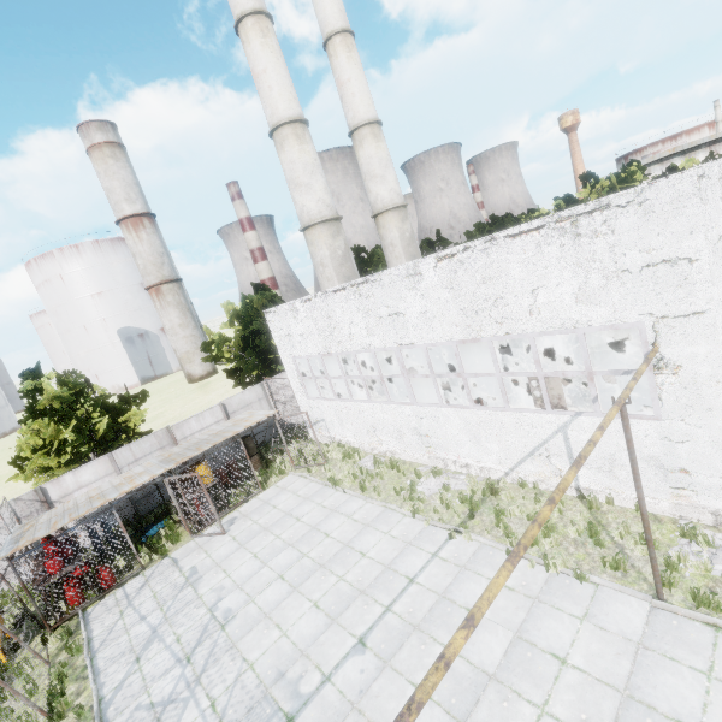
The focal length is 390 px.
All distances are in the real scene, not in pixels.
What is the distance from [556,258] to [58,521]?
18581mm

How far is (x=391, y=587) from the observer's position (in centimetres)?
1050

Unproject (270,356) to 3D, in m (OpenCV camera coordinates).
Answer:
(-6.09, -0.30, 26.10)

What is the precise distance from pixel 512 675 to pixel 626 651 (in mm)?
2157

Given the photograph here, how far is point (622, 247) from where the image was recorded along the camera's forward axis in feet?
26.9

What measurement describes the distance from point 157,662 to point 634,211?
639 inches

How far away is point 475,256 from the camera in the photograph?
35.4 ft

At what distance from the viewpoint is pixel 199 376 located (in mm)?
65641

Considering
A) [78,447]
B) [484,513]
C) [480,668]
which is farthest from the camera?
[78,447]

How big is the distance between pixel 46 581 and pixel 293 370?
12.6 metres

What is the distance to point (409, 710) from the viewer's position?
3.28m

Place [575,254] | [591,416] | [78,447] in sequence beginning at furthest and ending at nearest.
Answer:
[78,447], [591,416], [575,254]

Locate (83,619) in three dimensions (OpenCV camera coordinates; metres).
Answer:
(-9.56, 8.90, 13.70)

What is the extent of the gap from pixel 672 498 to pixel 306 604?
9.97m

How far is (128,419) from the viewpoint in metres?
20.9

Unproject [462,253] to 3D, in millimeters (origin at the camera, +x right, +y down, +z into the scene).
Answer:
(2965, -3136, 11063)

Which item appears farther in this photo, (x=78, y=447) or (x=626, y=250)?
(x=78, y=447)

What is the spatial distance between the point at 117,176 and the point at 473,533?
233 ft

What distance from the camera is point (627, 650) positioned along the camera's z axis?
7.18 metres

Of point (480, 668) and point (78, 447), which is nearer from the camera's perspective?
point (480, 668)

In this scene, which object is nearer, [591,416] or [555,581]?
[555,581]

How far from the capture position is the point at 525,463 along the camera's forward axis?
484 inches

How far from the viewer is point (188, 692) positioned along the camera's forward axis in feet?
31.4
